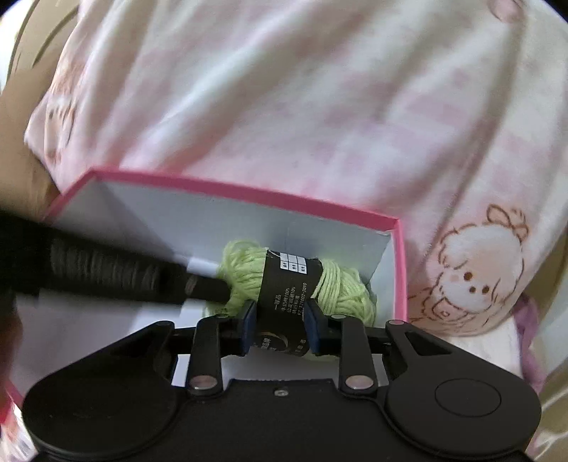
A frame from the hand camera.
**Question:** what is distance of the spot at (x=441, y=302) to the camera
**Answer:** Approx. 189 millimeters.

**Question:** Is the spot at (x=126, y=312) at less than 500 millimeters from the camera? (Y/N)
**Answer:** Y.

**Question:** How far back from the lens is the spot at (x=494, y=153)?
**Answer:** Approx. 136 millimeters.

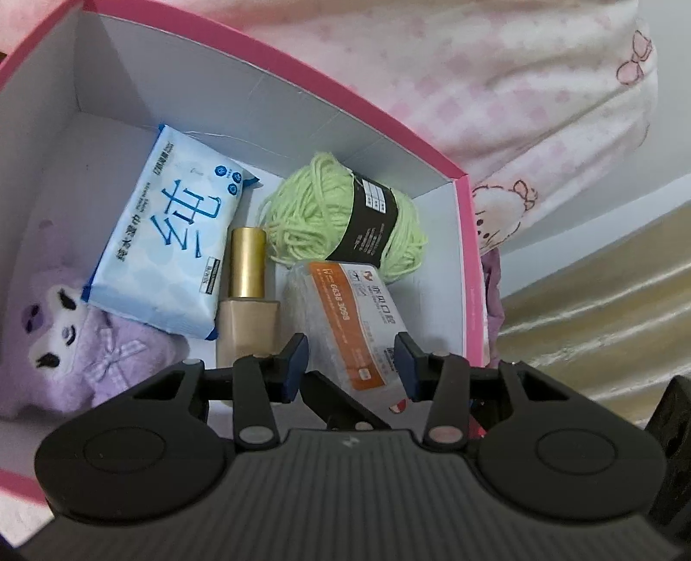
**Question:** what is distance of the spot at (x=507, y=170) to the camera
**Answer:** Approx. 255 millimeters.

**Question:** Is the spot at (x=467, y=307) at less than 140 millimeters from the camera? (Y/N)
**Answer:** N.

**Question:** How far back from the lens is the spot at (x=520, y=249)?
**Answer:** Approx. 820 millimeters.

